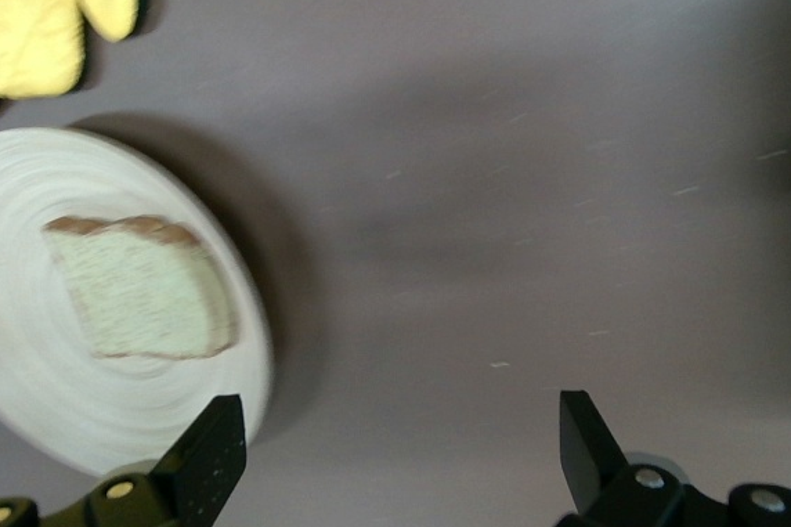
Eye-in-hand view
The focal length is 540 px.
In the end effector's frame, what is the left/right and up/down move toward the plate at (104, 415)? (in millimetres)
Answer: You'd move 275 millimetres to the left and 155 millimetres down.
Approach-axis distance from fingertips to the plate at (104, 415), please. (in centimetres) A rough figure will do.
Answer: Around 28 centimetres to go.
